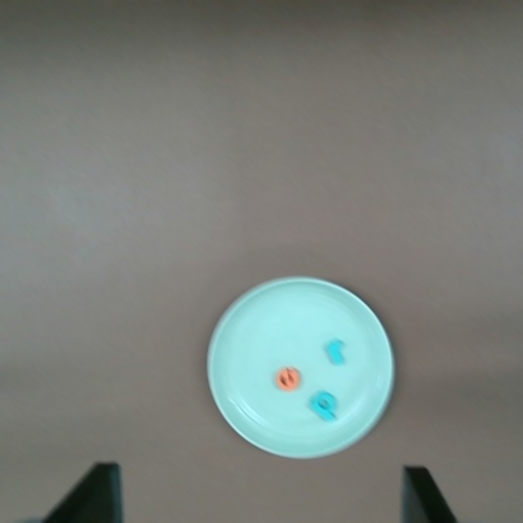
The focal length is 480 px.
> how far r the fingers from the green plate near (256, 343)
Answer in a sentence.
The gap between the jaw tips and the green plate near (256, 343) is about 37.8 centimetres.
